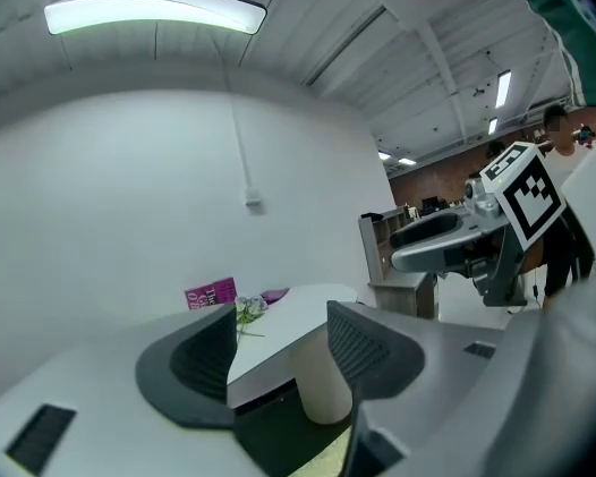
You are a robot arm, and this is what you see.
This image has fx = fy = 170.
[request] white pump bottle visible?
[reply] No
[request] Point 375,163 and point 255,158: which is further from the camera?
[reply] point 375,163
[request] Could you tell me how far apart point 399,306 and point 365,352 really are (centimetres)?
[reply] 161.9
[request] Which one is closer up, point 286,108 or the table near 289,323?
[reply] table near 289,323
